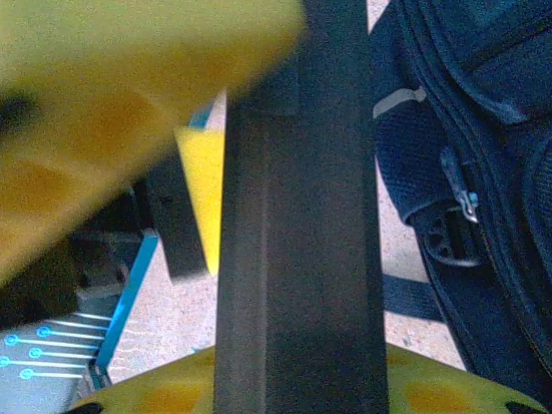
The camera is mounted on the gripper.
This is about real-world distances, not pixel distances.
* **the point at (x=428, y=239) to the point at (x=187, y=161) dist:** 12.3 centimetres.
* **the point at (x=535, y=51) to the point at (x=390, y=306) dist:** 17.5 centimetres.
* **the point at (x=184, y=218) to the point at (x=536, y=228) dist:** 13.7 centimetres.
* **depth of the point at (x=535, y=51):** 17.7 centimetres.
